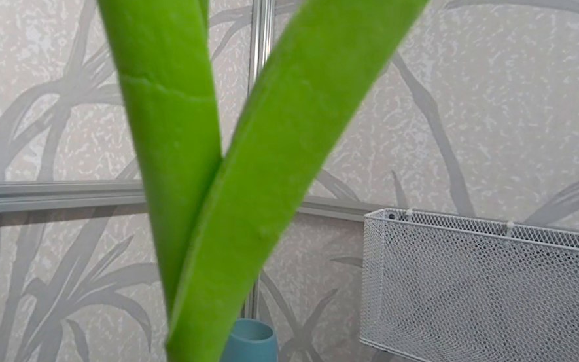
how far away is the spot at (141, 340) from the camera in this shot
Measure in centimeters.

The camera is 69.5 centimeters from the spot at (141, 340).

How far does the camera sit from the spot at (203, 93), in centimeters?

Looks like 6.8 centimeters.

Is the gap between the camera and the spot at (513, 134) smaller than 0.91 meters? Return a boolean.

true

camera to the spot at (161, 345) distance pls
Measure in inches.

28.9 inches, roughly.

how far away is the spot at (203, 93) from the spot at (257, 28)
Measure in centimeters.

Straight line: 85.1 centimeters.

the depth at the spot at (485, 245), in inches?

Around 28.1 inches.

